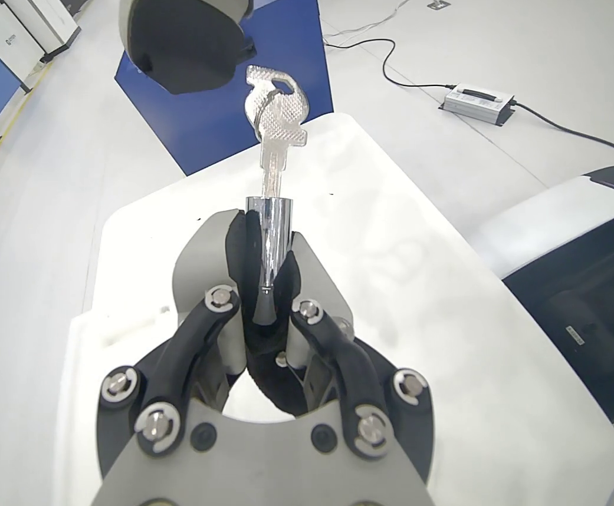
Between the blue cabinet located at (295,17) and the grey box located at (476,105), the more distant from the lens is the grey box.
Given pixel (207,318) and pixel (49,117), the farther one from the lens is pixel (49,117).
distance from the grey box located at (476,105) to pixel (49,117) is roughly 4010 mm
